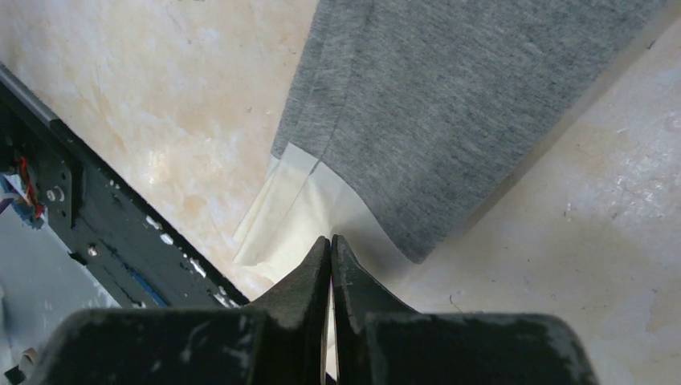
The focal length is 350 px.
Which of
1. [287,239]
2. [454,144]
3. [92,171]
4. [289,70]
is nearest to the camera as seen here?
[454,144]

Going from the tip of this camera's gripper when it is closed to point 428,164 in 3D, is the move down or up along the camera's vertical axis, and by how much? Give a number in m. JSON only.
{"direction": "up", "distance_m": 0.031}

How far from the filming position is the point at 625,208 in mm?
102

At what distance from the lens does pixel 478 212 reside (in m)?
0.12

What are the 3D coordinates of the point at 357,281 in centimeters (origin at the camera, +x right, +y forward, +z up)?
(0.5, 9.4, -2.3)

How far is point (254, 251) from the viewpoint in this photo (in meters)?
0.18

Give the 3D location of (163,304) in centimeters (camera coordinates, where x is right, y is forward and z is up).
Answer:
(-13.4, 26.0, -8.3)

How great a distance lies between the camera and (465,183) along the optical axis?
0.12 metres

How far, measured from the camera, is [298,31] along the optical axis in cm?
13.9

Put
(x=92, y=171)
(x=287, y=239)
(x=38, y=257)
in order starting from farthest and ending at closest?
(x=38, y=257) > (x=92, y=171) > (x=287, y=239)

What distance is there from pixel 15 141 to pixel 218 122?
234 mm

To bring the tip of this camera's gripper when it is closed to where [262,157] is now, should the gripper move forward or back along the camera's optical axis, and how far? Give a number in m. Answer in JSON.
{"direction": "forward", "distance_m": 0.021}

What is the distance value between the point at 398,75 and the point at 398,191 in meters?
0.04

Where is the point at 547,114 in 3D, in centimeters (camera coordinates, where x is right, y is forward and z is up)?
(6.0, 10.0, 2.3)

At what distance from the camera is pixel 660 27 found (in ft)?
0.29

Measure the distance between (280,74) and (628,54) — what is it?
0.392 feet

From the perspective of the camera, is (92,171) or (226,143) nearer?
(226,143)

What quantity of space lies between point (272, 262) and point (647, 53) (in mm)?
166

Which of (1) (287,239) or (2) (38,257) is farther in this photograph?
(2) (38,257)

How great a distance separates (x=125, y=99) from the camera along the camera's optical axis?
214 millimetres

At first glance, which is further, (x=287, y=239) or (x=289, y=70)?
(x=287, y=239)

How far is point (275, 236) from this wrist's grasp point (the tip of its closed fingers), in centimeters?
3.7

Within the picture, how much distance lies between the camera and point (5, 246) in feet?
1.40

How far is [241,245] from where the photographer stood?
19.4 centimetres

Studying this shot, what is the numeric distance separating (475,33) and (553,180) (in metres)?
0.05

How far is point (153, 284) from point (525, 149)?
26.7cm

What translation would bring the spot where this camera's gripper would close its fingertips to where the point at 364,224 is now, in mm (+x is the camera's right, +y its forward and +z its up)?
(14, -4, 8)
